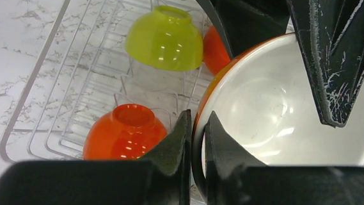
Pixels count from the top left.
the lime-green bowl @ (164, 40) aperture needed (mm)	99
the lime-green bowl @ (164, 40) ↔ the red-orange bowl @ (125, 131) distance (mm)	119
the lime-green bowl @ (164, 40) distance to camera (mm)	310
